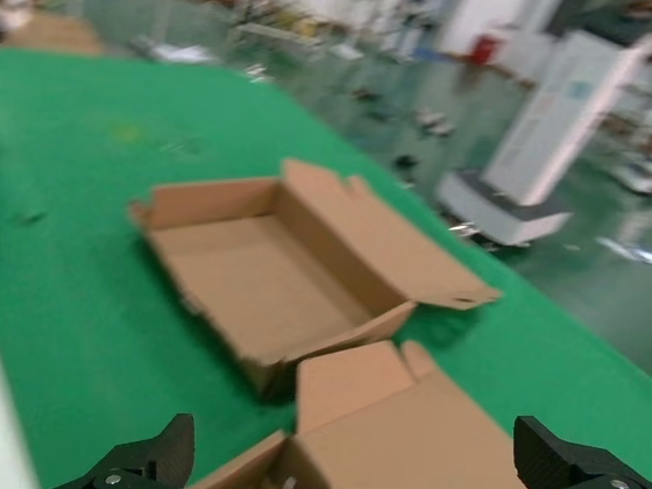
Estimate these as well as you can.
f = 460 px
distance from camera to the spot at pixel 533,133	92.0 inches
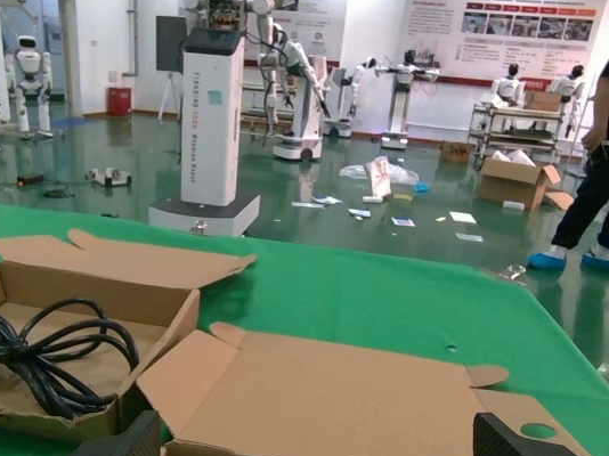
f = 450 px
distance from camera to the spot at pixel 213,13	98.1 inches
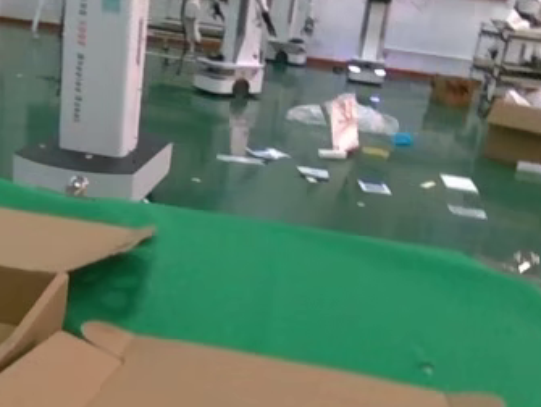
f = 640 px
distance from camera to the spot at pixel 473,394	19.4 inches
